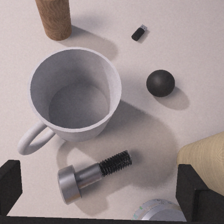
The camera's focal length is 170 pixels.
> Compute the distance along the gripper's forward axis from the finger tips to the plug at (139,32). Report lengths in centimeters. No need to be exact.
Approximately 22 centimeters.
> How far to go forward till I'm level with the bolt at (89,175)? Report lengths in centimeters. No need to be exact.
Approximately 7 centimeters.
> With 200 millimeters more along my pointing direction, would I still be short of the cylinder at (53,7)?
Nope.
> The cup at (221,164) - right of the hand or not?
Yep.
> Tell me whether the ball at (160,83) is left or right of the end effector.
Right.
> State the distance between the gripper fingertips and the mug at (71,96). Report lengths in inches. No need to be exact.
Approximately 6 inches.
